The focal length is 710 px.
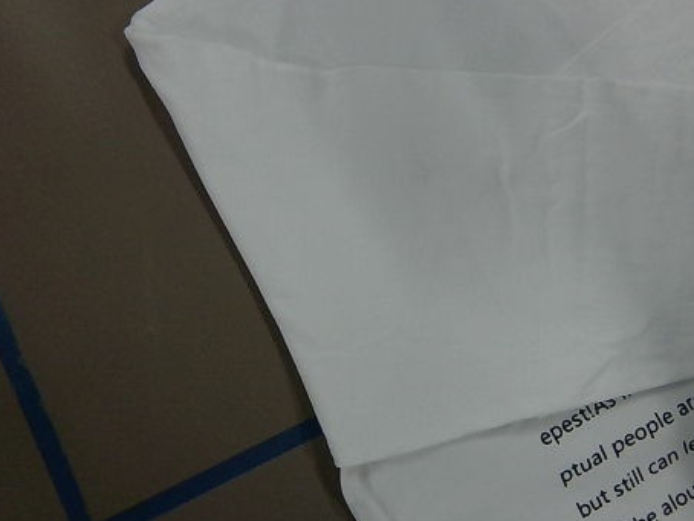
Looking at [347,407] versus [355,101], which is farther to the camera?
[355,101]

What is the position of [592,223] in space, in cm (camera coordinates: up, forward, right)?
(2.1, 40.0, 14.1)

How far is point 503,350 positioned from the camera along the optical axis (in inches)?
14.78

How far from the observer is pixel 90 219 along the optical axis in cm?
37.7

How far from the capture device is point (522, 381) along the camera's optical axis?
37.2 cm

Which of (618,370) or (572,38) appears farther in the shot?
(572,38)

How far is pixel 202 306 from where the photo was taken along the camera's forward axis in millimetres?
374

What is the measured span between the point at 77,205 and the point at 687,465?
355 millimetres

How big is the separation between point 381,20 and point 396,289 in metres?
0.158

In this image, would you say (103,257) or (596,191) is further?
(596,191)

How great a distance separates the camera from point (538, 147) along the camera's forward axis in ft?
1.334

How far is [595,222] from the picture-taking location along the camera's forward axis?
40.1 centimetres

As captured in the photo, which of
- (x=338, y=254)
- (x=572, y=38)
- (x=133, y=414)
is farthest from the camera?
(x=572, y=38)

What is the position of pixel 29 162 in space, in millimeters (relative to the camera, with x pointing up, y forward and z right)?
(50, 380, -163)

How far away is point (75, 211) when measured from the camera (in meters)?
0.377

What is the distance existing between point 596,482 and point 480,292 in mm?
118

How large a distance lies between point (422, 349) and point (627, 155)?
171 millimetres

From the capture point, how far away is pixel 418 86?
1.337 feet

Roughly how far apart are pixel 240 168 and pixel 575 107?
198 millimetres

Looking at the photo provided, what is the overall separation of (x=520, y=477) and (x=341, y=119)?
216 mm

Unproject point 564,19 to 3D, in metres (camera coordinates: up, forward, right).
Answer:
(0.146, 0.426, 0.132)

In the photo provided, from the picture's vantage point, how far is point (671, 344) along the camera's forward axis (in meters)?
0.386

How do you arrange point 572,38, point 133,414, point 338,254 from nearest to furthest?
point 133,414
point 338,254
point 572,38
